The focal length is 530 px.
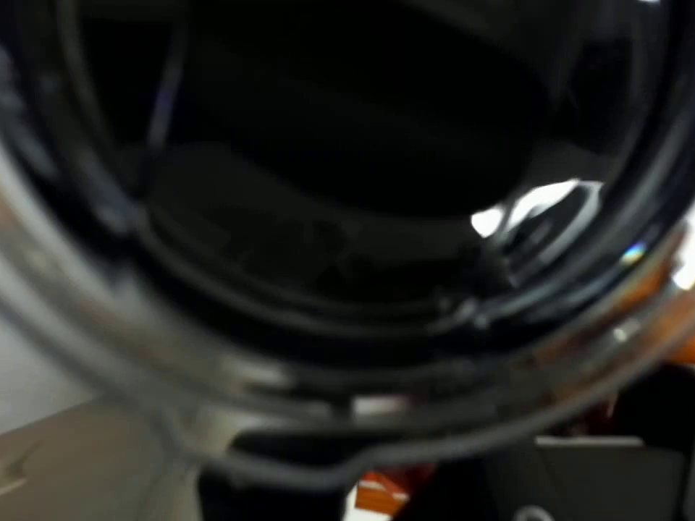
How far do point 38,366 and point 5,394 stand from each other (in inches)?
0.60

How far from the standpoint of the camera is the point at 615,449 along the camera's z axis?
0.089 meters

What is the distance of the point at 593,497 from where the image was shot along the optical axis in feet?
0.264

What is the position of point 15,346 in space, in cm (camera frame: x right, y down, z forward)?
(-11.6, 3.0, 19.9)

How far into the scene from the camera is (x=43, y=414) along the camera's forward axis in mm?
206

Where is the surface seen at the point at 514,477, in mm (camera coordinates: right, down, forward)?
(24, 31, 75)

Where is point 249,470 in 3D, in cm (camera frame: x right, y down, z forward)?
(-1.6, 3.4, 8.9)

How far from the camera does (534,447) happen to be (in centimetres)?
8.5

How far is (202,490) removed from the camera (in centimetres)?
8.6

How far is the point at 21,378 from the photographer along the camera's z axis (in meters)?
0.202

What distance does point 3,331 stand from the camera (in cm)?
19.8

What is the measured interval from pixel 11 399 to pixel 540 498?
7.82 inches

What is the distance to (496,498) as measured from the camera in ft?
0.234

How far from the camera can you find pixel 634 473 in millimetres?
81
